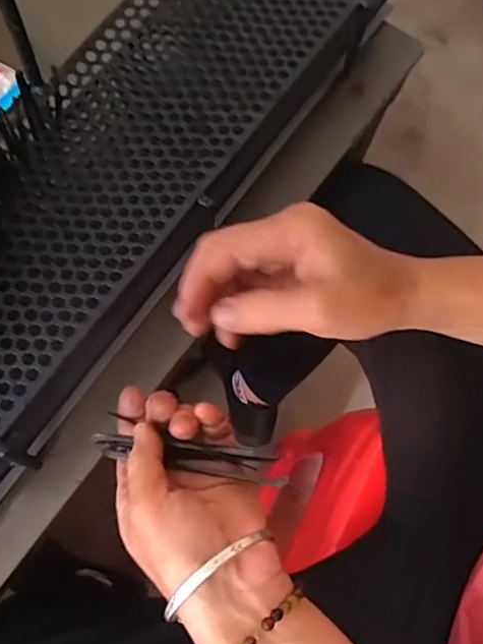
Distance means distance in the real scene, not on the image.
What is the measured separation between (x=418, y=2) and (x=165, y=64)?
1169 millimetres

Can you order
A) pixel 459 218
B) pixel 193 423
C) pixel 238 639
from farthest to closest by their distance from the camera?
pixel 459 218, pixel 193 423, pixel 238 639

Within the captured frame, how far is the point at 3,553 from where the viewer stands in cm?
38.2

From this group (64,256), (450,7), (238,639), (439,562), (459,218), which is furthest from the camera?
(450,7)

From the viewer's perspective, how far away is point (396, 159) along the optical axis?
3.893 feet

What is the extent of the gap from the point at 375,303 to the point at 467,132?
1.10 m

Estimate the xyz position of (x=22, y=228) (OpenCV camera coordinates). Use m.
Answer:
(-0.146, -0.061, 0.386)

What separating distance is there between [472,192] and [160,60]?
925 millimetres

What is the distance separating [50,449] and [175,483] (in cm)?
14.3

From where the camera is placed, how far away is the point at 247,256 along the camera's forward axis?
0.969 ft

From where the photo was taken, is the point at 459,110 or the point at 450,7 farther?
the point at 450,7

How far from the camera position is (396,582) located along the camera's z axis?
0.42m

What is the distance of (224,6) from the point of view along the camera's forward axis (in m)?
0.47

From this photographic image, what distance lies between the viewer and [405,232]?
2.202 feet

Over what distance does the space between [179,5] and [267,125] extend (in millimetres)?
117

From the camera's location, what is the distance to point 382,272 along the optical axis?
302 mm

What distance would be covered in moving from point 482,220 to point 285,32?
0.85 metres

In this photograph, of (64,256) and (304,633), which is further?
(64,256)

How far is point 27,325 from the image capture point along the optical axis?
0.36 m

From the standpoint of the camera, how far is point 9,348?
35.5cm

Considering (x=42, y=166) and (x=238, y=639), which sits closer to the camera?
(x=238, y=639)

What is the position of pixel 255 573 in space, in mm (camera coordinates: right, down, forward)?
(7, 120, 260)

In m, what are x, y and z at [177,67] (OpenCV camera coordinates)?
(-0.048, -0.184, 0.444)
